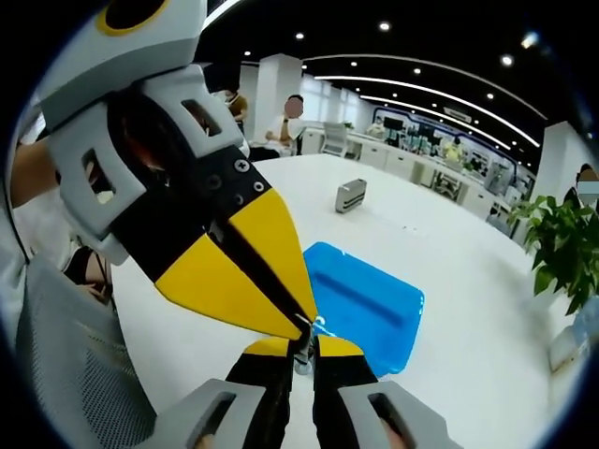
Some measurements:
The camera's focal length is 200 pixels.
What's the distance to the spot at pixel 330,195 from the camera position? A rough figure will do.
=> 23 inches
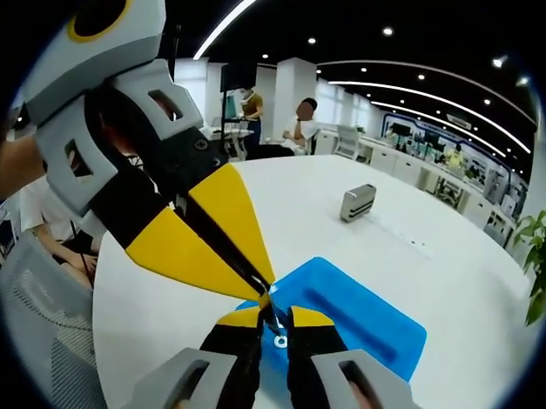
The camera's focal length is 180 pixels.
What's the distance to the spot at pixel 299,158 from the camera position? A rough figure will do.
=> 35 inches
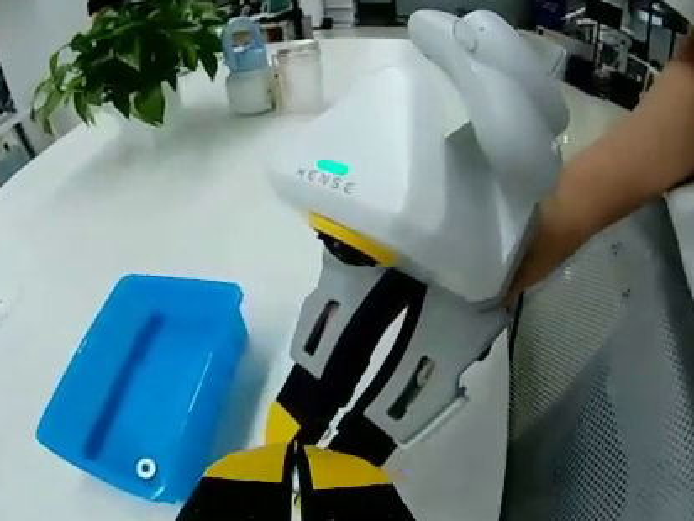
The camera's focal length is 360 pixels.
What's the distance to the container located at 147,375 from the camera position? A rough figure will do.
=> 10 inches
